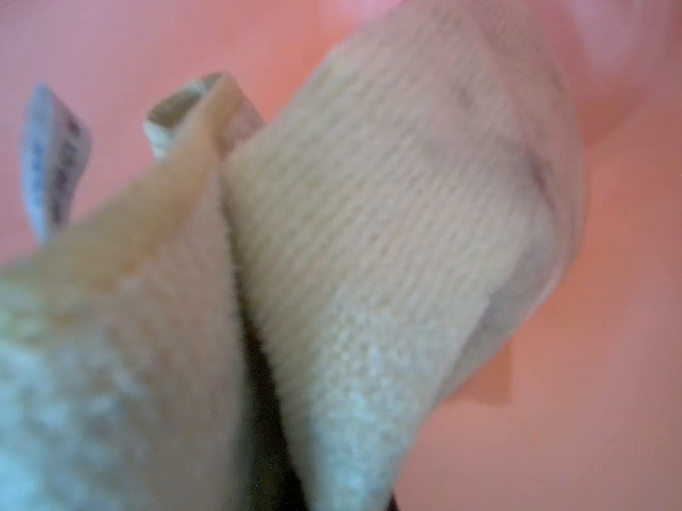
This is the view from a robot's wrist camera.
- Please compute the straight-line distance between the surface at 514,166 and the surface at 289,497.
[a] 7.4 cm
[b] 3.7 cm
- a
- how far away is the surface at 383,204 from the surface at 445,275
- 1.6 cm
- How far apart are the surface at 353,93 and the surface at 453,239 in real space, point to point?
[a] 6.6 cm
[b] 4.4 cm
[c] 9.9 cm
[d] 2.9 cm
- d
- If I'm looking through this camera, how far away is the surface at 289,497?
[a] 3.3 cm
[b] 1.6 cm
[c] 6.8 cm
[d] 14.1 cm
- c
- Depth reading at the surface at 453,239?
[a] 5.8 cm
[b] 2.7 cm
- a
